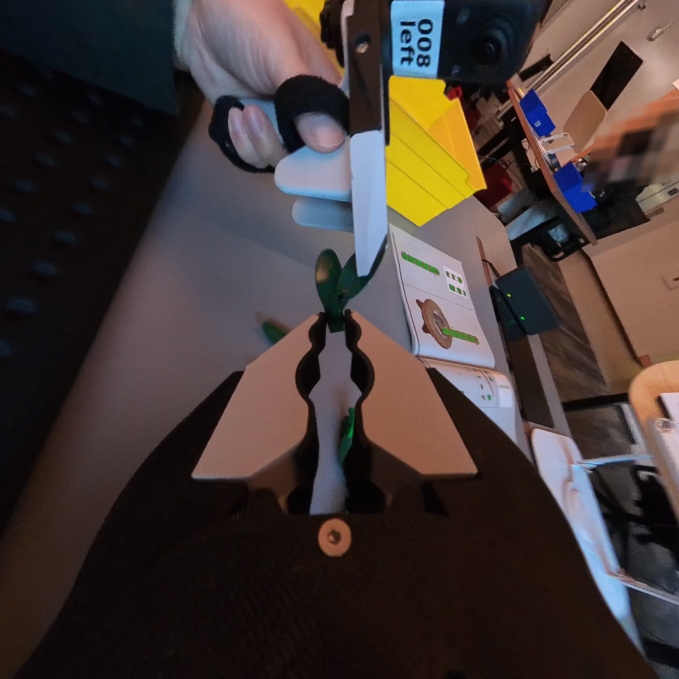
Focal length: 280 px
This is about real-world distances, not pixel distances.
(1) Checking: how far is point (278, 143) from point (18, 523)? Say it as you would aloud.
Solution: Two hundred thirty-one millimetres.
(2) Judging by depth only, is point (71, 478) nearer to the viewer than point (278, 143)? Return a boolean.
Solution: True
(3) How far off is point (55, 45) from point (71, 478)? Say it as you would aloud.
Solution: Two hundred forty-one millimetres.
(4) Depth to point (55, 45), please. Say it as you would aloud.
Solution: One hundred sixty-five millimetres.
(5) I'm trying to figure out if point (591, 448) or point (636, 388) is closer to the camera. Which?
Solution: Point (636, 388).
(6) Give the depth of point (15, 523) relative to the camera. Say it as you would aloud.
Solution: One hundred twenty-one millimetres.
